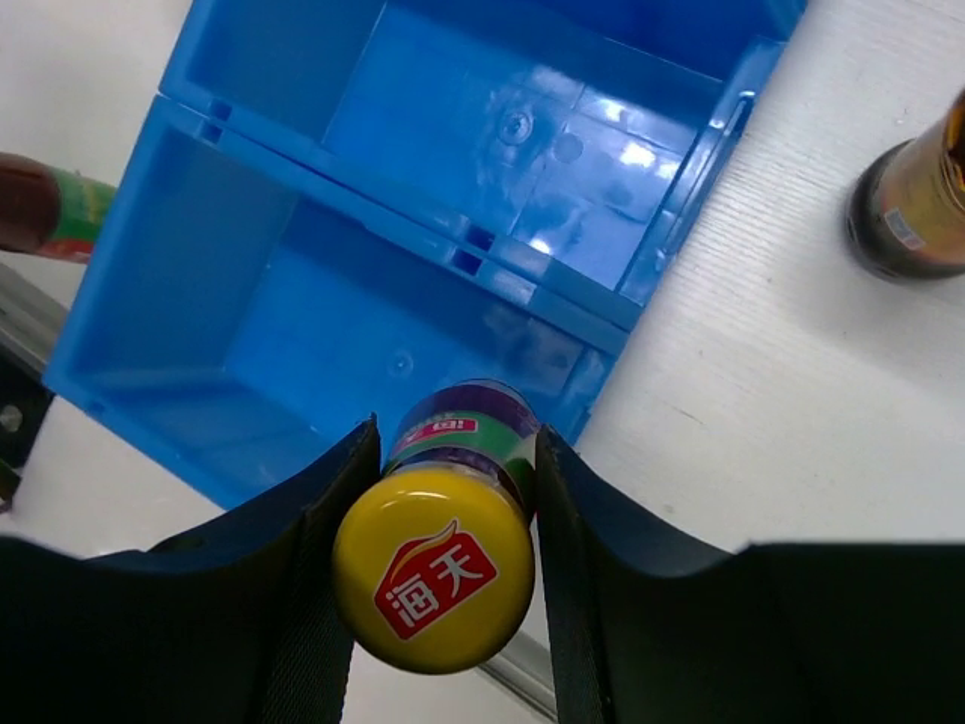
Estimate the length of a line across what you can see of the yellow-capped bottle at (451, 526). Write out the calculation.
Real size ≈ 3.1 cm
Endpoints: (340, 523), (529, 529)
Size in pixels = √((529 − 340)² + (529 − 523)²) = 189 px
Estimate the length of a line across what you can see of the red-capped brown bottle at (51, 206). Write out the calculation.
Real size ≈ 5.0 cm
Endpoints: (43, 255), (58, 168)
Size in pixels = √((58 − 43)² + (255 − 168)²) = 88 px
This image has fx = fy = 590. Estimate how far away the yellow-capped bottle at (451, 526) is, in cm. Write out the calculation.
Depth = focal length × real size ÷ size in pixels = 590 × 3.1 ÷ 189 = 9.7 cm
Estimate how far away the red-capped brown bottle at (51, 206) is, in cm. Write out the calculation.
Depth = focal length × real size ÷ size in pixels = 590 × 5.0 ÷ 88 = 33.5 cm
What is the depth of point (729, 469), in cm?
31.0
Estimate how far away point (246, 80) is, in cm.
29.3
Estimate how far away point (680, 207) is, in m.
0.26
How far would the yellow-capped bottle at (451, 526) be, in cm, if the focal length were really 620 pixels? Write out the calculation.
Depth = focal length × real size ÷ size in pixels = 620 × 3.1 ÷ 189 = 10.2 cm
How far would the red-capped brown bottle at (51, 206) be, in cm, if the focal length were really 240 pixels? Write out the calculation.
Depth = focal length × real size ÷ size in pixels = 240 × 5.0 ÷ 88 = 13.6 cm
